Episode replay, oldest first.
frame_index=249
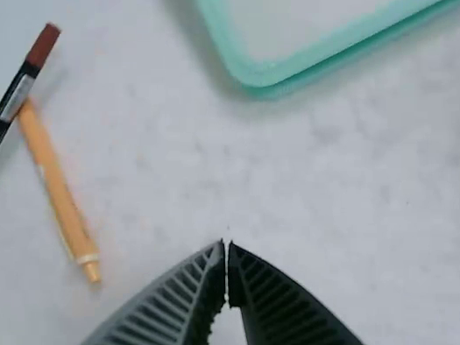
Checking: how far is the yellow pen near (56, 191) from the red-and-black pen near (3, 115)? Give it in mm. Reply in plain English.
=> The red-and-black pen near (3, 115) lies at a distance from the yellow pen near (56, 191) of about 59 mm.
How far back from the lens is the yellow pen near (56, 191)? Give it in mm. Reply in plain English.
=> From the lens, the yellow pen near (56, 191) is about 237 mm away.
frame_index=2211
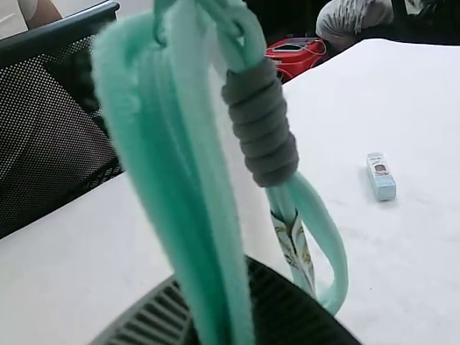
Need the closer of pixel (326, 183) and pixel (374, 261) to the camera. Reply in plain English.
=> When pixel (326, 183) and pixel (374, 261) are compared by distance to the camera, the closer is pixel (374, 261).
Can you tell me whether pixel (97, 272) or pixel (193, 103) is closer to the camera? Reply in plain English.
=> The nearer to the camera, of pixel (97, 272) and pixel (193, 103), is pixel (193, 103).
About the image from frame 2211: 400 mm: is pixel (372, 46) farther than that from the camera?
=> Yes
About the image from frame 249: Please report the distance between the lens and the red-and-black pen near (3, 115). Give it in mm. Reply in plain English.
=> Measured from the camera, the red-and-black pen near (3, 115) is 248 mm away.
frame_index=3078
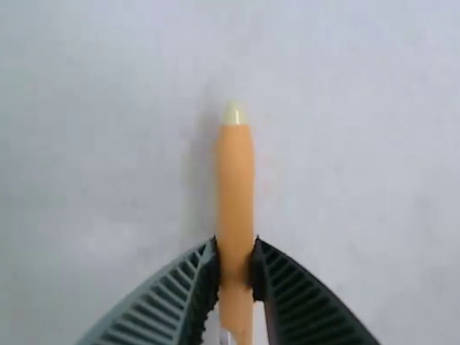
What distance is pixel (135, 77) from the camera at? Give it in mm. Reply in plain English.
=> Seen from the camera, pixel (135, 77) lies at a depth of 128 mm.
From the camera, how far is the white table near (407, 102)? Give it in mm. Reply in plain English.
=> Measured from the camera, the white table near (407, 102) is 129 mm away.
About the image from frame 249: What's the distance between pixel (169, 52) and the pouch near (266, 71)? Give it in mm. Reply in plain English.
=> The vector from pixel (169, 52) to the pouch near (266, 71) has a length of 67 mm.
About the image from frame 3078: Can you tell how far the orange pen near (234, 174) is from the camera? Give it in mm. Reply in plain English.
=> The camera sees the orange pen near (234, 174) at a depth of 117 mm.
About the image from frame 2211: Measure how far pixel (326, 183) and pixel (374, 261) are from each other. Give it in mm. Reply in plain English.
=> The vector from pixel (326, 183) to pixel (374, 261) has a length of 95 mm.
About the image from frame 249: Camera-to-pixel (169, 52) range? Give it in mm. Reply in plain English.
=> From where the picture was taken, pixel (169, 52) is about 245 mm away.
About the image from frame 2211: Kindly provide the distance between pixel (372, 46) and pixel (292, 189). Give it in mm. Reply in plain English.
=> The estimated distance from pixel (292, 189) to pixel (372, 46) is 488 mm.
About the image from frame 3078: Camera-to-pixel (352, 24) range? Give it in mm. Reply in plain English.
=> Relative to the camera, pixel (352, 24) sits at a depth of 121 mm.
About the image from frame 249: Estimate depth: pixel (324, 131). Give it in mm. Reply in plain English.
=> Relative to the camera, pixel (324, 131) sits at a depth of 203 mm.
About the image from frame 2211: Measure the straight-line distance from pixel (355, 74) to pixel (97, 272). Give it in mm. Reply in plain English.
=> From pixel (355, 74) to pixel (97, 272) it is 372 mm.
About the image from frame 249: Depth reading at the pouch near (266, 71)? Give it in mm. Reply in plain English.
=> The camera depth at the pouch near (266, 71) is 215 mm.
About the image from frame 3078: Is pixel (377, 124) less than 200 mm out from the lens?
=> Yes
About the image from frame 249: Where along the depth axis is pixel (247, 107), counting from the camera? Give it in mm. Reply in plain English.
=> The estimated depth of pixel (247, 107) from the camera is 220 mm.
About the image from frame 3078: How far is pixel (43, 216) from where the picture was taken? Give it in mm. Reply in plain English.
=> The camera is separated from pixel (43, 216) by 149 mm.
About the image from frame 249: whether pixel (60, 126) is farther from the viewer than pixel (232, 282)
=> Yes
